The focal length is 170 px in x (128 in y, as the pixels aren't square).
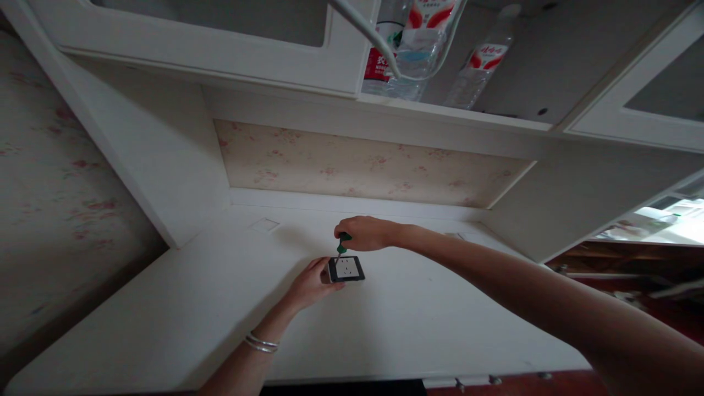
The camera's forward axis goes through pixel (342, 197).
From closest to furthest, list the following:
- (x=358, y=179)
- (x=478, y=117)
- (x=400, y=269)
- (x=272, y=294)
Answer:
(x=478, y=117), (x=272, y=294), (x=400, y=269), (x=358, y=179)

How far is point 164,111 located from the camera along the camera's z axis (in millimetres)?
388

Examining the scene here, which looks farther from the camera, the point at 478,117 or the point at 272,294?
the point at 272,294

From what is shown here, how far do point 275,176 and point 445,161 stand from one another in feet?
2.219

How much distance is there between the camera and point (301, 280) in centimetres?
37.7

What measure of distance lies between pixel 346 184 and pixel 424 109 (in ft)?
1.485

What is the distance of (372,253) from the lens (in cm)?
50.5

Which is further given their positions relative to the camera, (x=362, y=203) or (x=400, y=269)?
(x=362, y=203)

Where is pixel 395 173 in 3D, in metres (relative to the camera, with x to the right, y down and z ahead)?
(0.213, -0.128, 0.687)

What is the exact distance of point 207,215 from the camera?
57.0 centimetres

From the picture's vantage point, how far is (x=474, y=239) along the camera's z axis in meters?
0.755

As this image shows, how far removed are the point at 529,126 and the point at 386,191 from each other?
18.44 inches

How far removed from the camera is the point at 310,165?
64.5 centimetres

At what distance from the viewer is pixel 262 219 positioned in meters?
0.650

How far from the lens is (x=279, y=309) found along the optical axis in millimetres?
321

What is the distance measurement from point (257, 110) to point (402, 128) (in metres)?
0.455

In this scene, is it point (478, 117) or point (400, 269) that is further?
point (400, 269)

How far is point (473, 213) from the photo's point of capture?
2.727ft

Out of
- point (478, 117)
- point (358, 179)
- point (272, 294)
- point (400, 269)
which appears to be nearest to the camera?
point (478, 117)

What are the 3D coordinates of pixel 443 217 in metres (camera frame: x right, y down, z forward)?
(0.471, 0.125, 0.799)

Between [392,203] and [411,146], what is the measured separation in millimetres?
316

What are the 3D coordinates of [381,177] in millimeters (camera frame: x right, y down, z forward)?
(160, -104, 697)

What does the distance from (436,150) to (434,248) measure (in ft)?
1.870
